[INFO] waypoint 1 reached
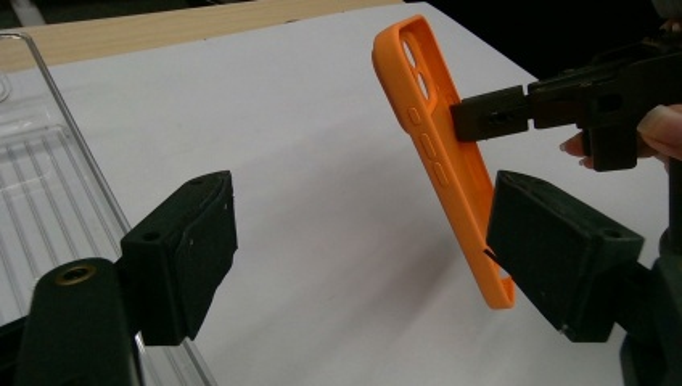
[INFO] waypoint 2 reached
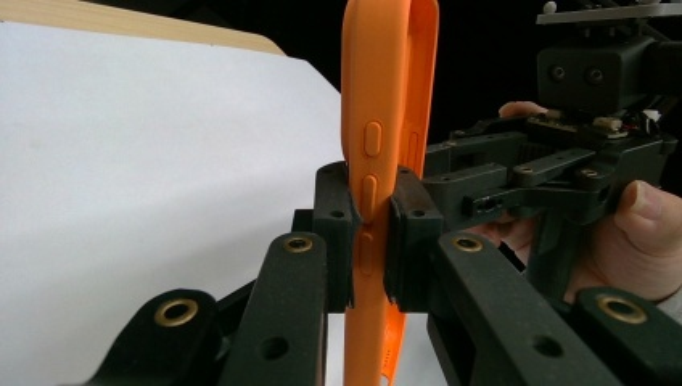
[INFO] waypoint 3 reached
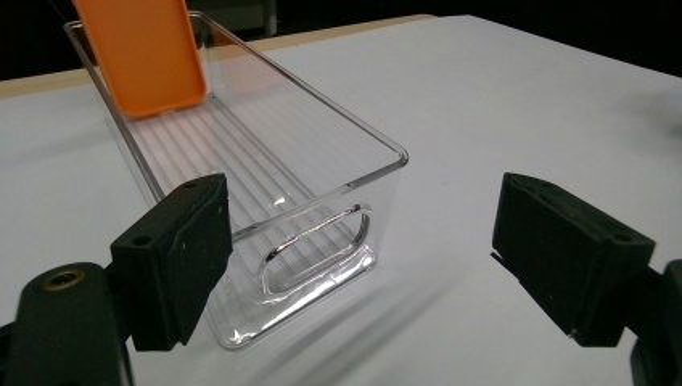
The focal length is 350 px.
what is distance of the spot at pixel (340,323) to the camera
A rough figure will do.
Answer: Looks like 17 centimetres.
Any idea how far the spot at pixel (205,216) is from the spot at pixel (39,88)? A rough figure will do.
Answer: roughly 41 centimetres
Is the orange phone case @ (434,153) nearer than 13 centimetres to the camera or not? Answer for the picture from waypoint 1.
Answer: no
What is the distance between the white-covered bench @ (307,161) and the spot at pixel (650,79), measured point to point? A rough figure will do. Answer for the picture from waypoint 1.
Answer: Estimated: 22 centimetres.
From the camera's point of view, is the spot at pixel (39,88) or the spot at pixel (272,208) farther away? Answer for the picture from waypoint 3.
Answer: Farther: the spot at pixel (39,88)
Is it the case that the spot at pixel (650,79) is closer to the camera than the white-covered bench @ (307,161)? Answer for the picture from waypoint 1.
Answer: yes
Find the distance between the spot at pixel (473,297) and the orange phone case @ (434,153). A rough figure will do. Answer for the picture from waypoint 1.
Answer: roughly 15 centimetres
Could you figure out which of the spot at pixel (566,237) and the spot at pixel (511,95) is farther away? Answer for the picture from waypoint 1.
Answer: The spot at pixel (511,95).
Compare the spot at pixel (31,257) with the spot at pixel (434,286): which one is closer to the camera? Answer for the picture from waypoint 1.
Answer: Going with the spot at pixel (31,257).
